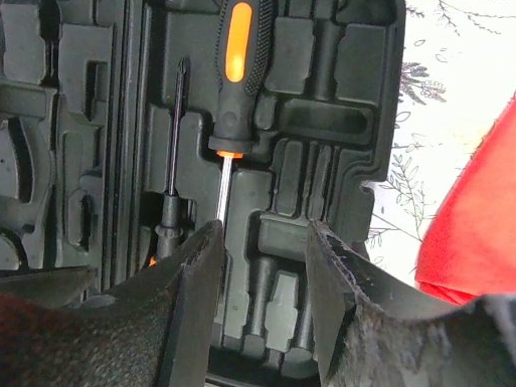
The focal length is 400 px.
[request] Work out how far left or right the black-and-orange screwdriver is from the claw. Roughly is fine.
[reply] 1 cm left
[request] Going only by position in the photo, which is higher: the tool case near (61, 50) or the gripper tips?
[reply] the tool case near (61, 50)
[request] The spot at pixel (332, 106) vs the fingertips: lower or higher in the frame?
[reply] higher
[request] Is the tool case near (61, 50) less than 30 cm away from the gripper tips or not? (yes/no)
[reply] yes
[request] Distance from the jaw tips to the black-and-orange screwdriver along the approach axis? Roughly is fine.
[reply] 11 cm
